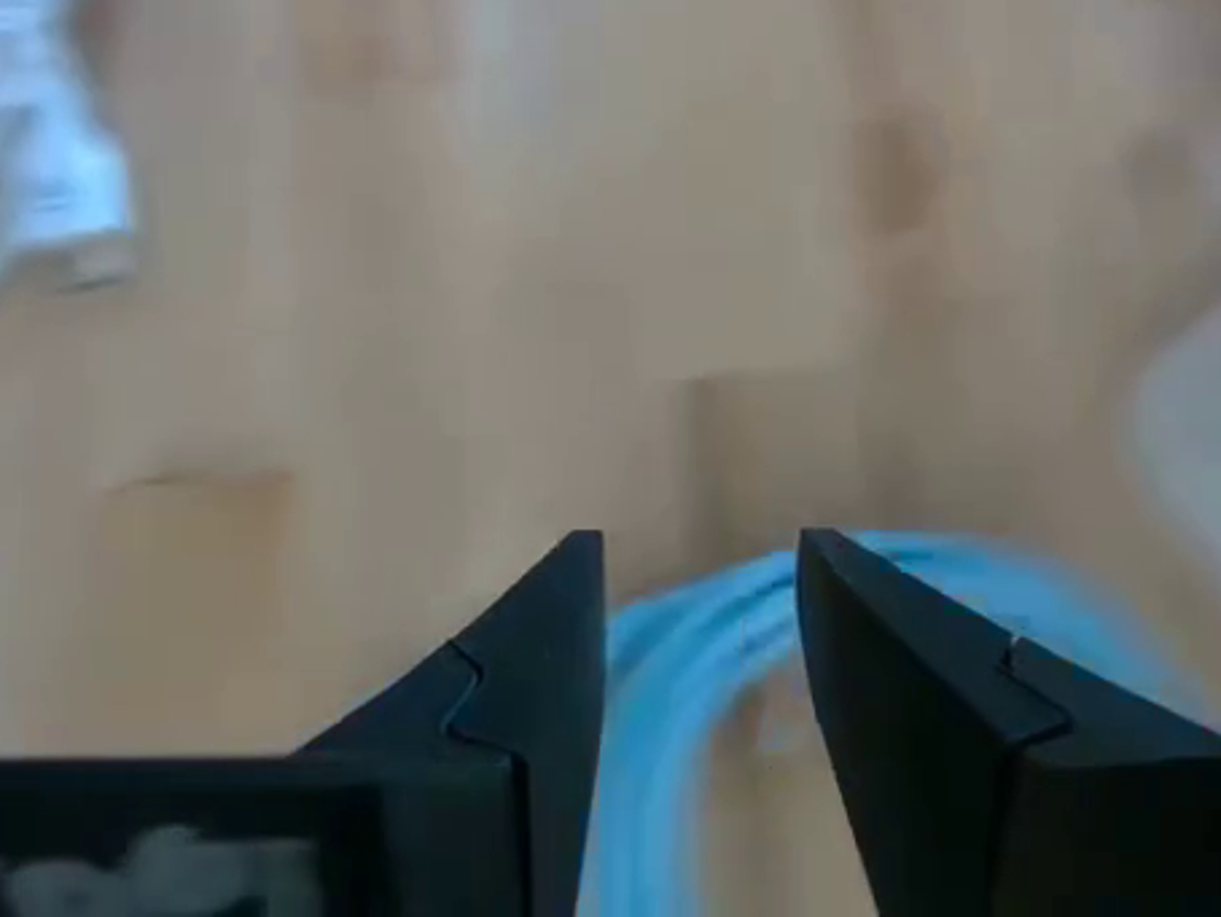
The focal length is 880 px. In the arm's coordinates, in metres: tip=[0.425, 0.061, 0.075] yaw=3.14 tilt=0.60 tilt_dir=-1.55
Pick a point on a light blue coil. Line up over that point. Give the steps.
Light blue coil: pixel (708, 662)
Spot straight below the gripper: (697, 602)
Offset right in the picture ≈ 0.003 m
Offset up in the picture ≈ -0.011 m
Picture right, in the arm's axes = (cos(yaw), sin(yaw)) = (cos(3.14), sin(3.14)) = (-1.000, 0.002)
Picture up, in the arm's axes = (-sin(yaw), cos(yaw)) = (-0.002, -1.000)
Move = offset right × picture right + offset up × picture up = 0.003 × (-1.000, 0.002) + (-0.011) × (-0.002, -1.000) = (-0.003, 0.011) m
Goal = tip + move = (0.425, 0.061) + (-0.003, 0.011) = (0.422, 0.072) m
Distance to move = √((-0.003)² + 0.011²) = 0.011 m
Lined up to begin with (within 0.02 m)? 0.011 < 0.02, so yes
